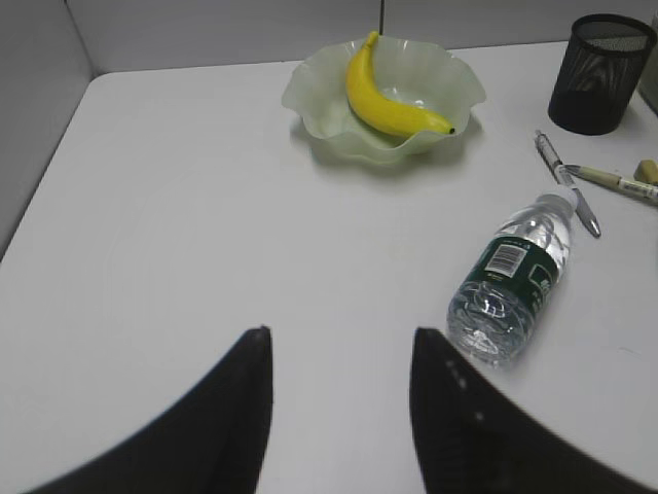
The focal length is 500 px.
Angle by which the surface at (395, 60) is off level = 61°
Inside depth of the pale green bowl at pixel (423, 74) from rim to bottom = 2.0 in
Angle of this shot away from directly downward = 41°
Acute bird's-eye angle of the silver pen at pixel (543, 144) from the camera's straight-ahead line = 4°
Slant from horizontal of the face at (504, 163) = 0°
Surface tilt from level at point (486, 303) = 32°
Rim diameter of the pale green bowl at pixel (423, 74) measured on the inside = 7.5 in
